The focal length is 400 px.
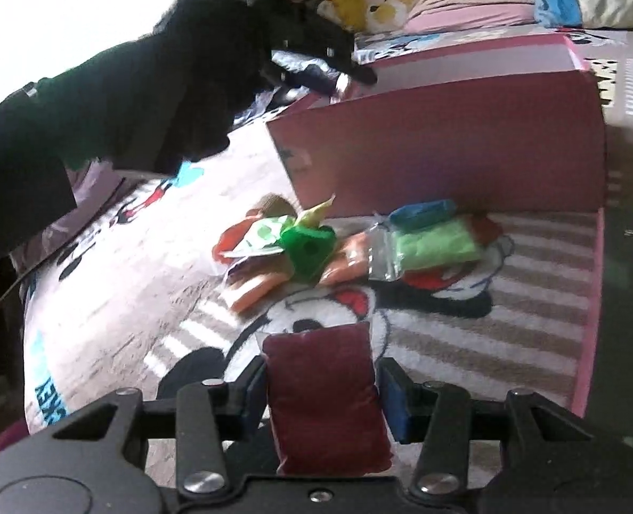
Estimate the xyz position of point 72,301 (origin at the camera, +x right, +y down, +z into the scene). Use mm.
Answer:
(-349, 59, 489)

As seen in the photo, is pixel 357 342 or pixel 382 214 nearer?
pixel 357 342

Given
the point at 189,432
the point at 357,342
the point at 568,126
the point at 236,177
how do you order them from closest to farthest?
the point at 189,432
the point at 357,342
the point at 568,126
the point at 236,177

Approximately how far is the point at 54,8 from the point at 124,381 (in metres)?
1.51

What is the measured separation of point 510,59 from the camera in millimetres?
364

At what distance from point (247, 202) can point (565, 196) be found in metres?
0.36

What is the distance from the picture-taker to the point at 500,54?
366mm

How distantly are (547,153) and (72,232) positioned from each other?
0.85 meters

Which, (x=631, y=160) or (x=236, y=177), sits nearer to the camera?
(x=631, y=160)

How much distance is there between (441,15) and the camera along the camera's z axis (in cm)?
118.8

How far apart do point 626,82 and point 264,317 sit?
603mm

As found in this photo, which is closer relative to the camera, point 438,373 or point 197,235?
point 438,373

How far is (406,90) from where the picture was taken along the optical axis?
0.26m

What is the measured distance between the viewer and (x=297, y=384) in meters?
0.12

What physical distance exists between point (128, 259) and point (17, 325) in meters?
0.68

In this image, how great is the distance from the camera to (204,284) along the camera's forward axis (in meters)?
0.36

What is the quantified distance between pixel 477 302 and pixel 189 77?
0.22 metres

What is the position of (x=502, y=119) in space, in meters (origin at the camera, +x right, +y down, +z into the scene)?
(0.126, -0.096, 0.240)

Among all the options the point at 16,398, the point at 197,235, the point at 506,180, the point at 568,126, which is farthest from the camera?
the point at 16,398

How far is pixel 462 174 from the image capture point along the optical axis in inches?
11.14

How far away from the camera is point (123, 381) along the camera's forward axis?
11.70 inches

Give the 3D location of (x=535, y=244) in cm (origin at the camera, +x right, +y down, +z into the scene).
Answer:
(15.0, -1.0, 24.2)

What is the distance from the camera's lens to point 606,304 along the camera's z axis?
0.15 m
